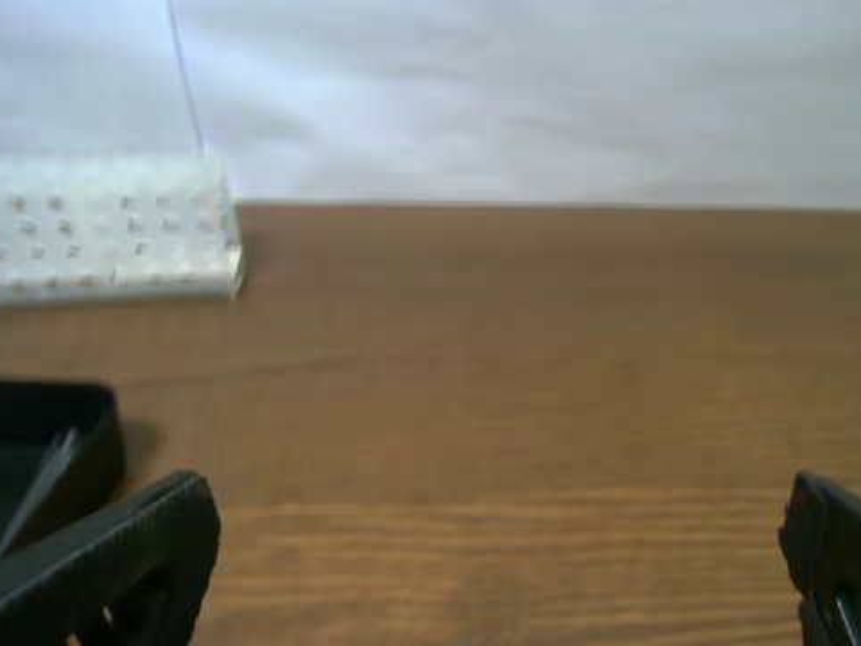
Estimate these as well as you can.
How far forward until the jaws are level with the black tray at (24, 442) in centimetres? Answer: Estimated 14.0 centimetres.
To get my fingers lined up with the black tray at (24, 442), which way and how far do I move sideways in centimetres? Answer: 26.4 centimetres left to line up with the black tray at (24, 442).
